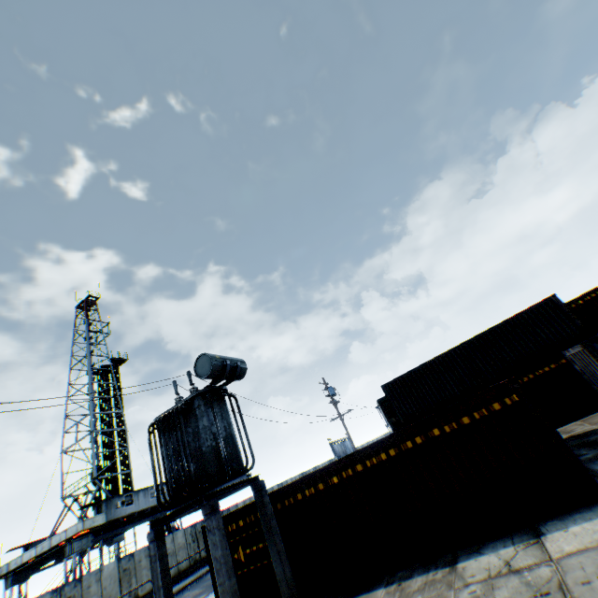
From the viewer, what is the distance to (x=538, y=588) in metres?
5.12

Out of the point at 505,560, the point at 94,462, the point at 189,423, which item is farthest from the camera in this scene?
the point at 94,462

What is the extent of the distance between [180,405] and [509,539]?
921cm

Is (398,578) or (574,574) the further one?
(398,578)

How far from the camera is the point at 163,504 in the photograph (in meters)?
8.57

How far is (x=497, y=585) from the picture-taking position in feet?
18.7

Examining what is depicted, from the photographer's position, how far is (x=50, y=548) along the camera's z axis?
2523 cm

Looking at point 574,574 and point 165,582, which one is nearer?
point 574,574

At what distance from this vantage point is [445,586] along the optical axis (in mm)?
6453

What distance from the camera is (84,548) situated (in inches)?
969

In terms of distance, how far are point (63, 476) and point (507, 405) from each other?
43.1 metres

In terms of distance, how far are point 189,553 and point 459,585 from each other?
2890 cm

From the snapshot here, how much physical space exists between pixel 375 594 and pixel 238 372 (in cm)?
686

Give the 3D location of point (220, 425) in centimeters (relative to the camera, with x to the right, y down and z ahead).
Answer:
(-244, 392, 925)

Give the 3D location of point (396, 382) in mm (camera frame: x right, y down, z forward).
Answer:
(6939, 5943, 21250)

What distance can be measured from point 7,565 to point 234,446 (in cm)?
3655

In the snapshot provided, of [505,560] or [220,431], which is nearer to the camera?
[505,560]

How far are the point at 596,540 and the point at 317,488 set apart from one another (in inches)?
270

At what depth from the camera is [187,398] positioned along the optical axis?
9641 mm

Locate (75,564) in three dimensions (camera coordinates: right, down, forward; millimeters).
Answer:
(-17694, 21018, 23641)

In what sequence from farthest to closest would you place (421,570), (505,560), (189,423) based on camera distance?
(189,423)
(421,570)
(505,560)

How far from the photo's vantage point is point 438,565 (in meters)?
7.43

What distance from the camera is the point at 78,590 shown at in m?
19.4
